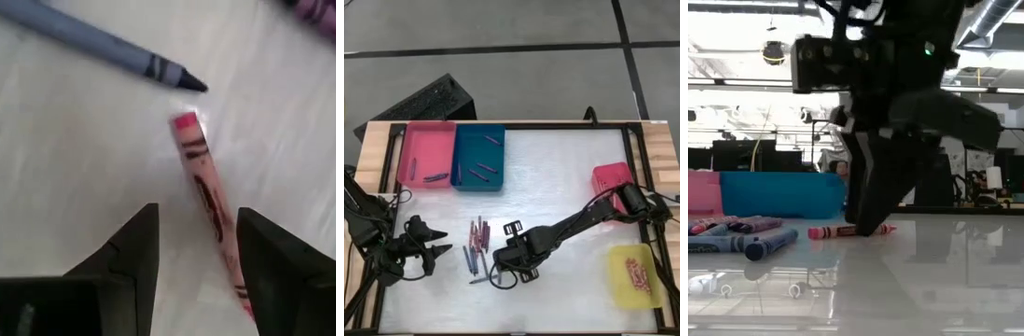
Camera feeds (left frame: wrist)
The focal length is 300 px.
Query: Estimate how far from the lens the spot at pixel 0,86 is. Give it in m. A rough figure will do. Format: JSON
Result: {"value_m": 0.09}
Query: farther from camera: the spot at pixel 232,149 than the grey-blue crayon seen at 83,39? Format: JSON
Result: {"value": true}
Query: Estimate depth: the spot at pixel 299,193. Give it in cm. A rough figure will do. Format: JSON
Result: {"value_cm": 12}
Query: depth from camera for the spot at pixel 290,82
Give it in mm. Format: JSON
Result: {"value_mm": 120}
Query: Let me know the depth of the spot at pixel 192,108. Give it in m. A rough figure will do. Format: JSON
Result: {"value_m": 0.11}
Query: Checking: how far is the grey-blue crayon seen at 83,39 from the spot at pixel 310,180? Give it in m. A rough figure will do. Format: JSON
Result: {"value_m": 0.10}
